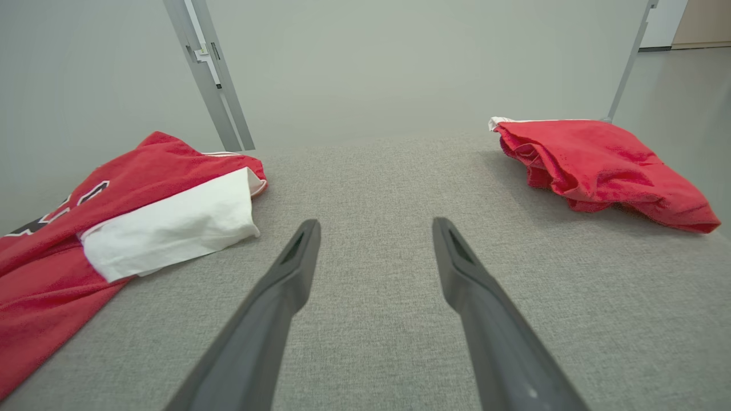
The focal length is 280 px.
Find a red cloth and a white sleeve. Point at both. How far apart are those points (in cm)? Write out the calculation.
Red cloth: at (585, 157), depth ≈ 23.4 cm
White sleeve: at (186, 226), depth ≈ 22.8 cm
Difference across the image ≈ 33.8 cm
Depth difference = 23.4 - 22.8 = 0.6 cm
Total distance = √(difference across the image² + depth difference²) = √(33.8² + 0.6²) = 33.8 cm
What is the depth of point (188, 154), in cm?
28.0
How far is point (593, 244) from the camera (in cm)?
22.1
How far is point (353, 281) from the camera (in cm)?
20.9
